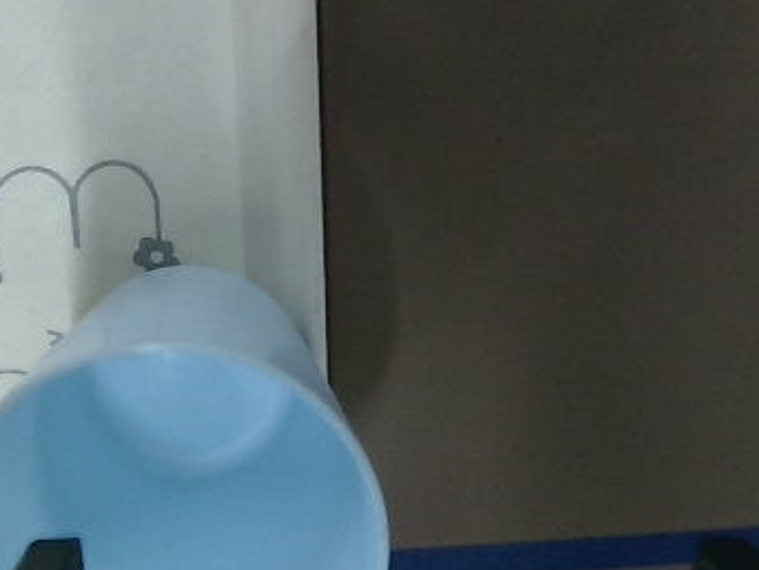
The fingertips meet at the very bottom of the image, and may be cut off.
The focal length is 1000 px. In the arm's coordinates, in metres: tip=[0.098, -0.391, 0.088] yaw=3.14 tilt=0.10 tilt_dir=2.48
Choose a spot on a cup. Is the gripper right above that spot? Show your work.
Cup: at (177, 437)
Spot straight below the gripper: (388, 522)
Offset right in the picture ~ -0.042 m
Offset up in the picture ~ -0.017 m (measured in the arm's xy plane; from this camera angle, the point appears above the landing spot)
Picture right, in the arm's axes = (cos(yaw), sin(yaw)) = (cos(3.14), sin(3.14)) = (-1.000, 0.002)
Picture up, in the arm's axes = (-sin(yaw), cos(yaw)) = (-0.002, -1.000)
Move = offset right * picture right + offset up * picture up = -0.042 * (-1.000, 0.002) + (-0.017) * (-0.002, -1.000) = (0.042, 0.017) m
Target = tip + move = (0.098, -0.391) + (0.042, 0.017) = (0.140, -0.374) m
Distance to move = sqrt(0.042**2 + 0.017**2) = 0.045 m
Lined up (within 0.02 m)? 0.045 >= 0.02, so no
